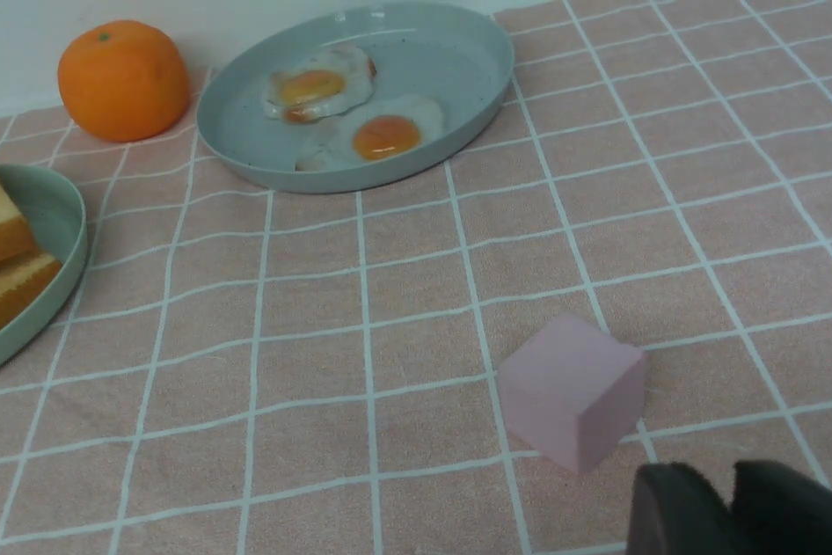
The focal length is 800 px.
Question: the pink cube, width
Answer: 4.9 cm

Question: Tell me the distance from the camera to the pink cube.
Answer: 25.2 cm

